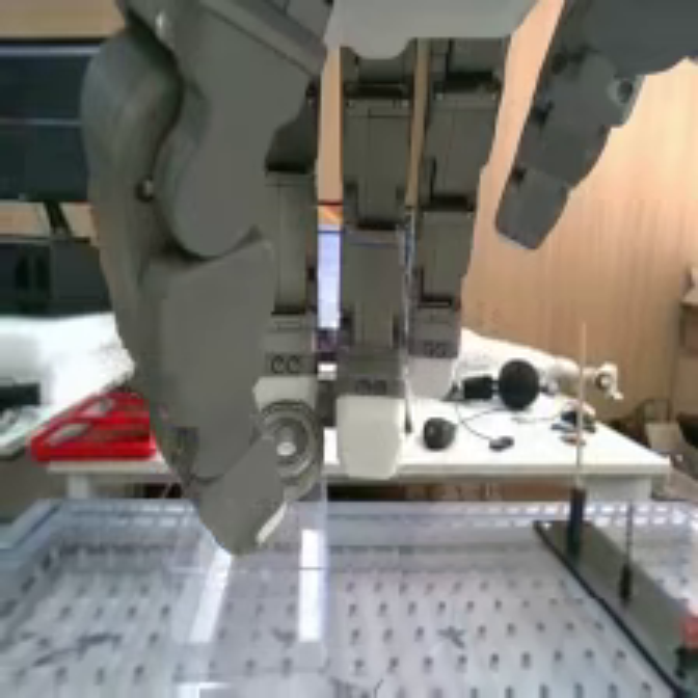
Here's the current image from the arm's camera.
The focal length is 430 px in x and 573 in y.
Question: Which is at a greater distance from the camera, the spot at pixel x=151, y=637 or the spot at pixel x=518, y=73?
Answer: the spot at pixel x=518, y=73

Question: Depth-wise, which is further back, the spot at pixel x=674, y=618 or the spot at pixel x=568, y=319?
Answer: the spot at pixel x=568, y=319

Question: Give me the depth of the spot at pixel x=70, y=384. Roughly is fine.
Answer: 100 cm

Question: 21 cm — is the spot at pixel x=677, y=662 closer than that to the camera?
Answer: no

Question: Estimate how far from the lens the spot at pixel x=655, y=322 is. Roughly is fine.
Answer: 297 cm

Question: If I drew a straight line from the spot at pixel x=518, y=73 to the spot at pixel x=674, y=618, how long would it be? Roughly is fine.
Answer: 296 cm

